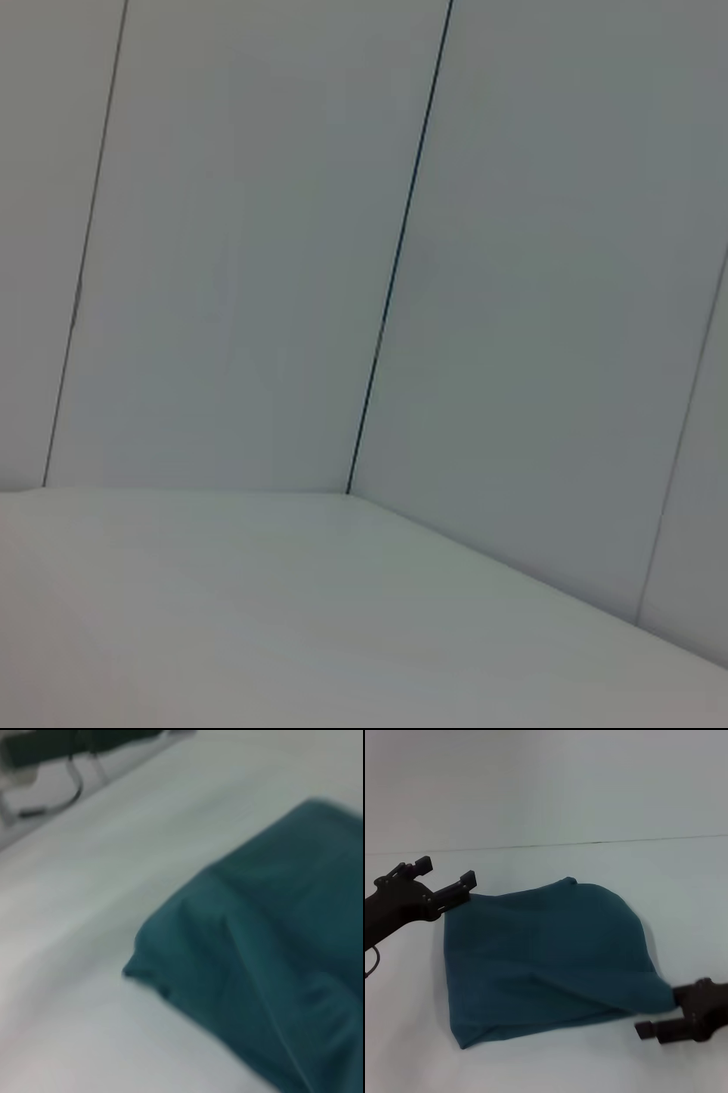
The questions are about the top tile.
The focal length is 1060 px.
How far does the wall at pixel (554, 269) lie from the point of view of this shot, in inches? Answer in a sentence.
From the viewpoint of this photo, the wall at pixel (554, 269) is 42.5 inches away.
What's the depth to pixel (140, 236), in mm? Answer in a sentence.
Pixel (140, 236) appears at a camera distance of 1011 millimetres.
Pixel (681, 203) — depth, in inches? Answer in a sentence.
Pixel (681, 203) is at a depth of 38.9 inches.
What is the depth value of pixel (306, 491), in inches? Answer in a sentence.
In this image, the depth of pixel (306, 491) is roughly 47.5 inches.
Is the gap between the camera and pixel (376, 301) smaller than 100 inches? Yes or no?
Yes
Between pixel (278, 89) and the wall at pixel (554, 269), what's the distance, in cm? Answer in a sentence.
From pixel (278, 89) to the wall at pixel (554, 269) it is 33.2 centimetres.
